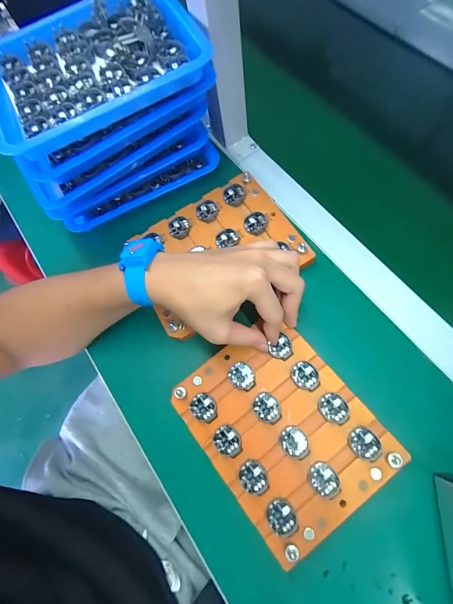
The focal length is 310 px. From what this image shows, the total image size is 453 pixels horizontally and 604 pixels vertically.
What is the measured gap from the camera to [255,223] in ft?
1.23

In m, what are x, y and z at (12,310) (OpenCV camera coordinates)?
(-0.234, 0.010, 0.345)

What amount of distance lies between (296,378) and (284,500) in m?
0.11

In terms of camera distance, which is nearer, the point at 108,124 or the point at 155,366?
the point at 108,124

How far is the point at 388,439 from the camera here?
0.28m

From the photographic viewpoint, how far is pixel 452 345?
0.33 meters

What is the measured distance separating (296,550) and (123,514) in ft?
0.76

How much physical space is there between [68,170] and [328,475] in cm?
39.5

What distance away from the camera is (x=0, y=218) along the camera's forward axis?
30.01 inches

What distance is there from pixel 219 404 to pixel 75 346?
6.77 inches

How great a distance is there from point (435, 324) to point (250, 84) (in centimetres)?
51.5

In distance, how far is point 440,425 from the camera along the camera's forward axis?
29.9 cm

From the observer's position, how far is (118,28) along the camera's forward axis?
34.8 centimetres

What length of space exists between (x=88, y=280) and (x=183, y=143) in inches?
7.96

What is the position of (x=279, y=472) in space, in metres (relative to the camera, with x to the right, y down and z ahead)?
(0.050, 0.160, 0.285)

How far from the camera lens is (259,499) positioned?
280 mm

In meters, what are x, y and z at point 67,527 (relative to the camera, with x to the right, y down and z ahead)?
(-0.140, 0.200, 0.269)

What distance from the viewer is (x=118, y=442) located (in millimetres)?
435

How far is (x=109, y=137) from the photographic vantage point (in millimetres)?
330

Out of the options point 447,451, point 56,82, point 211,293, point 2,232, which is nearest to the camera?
point 211,293

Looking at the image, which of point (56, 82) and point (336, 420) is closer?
point (336, 420)

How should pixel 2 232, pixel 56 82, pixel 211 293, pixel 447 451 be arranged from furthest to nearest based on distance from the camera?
pixel 2 232 → pixel 56 82 → pixel 447 451 → pixel 211 293
